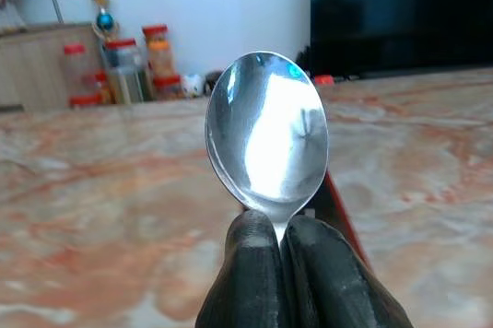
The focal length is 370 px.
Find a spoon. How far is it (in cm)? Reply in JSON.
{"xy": [266, 134], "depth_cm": 11.7}
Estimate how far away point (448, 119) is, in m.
0.543
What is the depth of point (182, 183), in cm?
47.0
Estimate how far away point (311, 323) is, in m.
0.066
